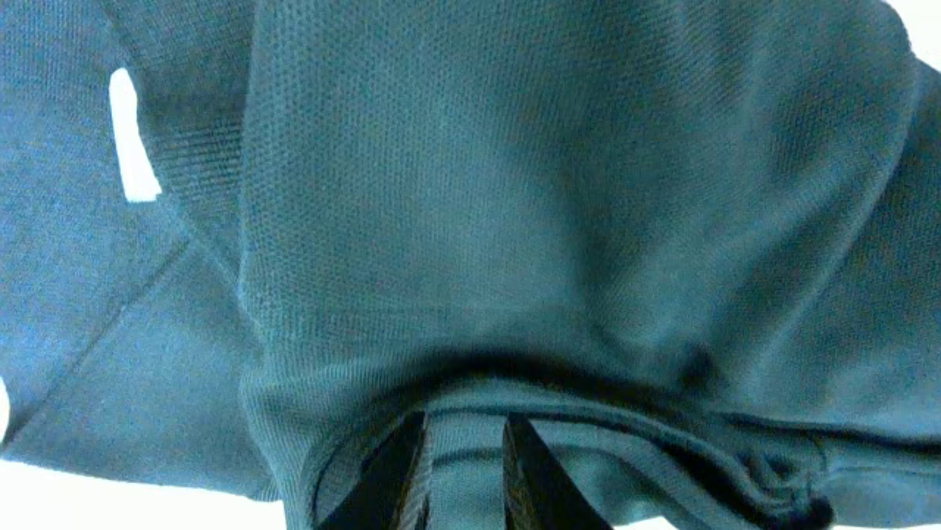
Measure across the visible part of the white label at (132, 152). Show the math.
True size ≈ 2.5 cm
Endpoints: (112, 74), (145, 200)
Apparent size = √((145 - 112)² + (200 - 74)²) = 130 px
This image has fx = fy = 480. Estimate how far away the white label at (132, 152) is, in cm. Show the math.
Distance from the camera = focal length · true size / apparent size = 480 · 2.5 / 130 = 9.2 cm
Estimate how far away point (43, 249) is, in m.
0.105
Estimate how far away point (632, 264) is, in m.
0.113
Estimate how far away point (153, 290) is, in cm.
11.2
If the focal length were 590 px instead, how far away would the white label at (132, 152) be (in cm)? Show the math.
Distance from the camera = focal length · true size / apparent size = 590 · 2.5 / 130 = 11.3 cm
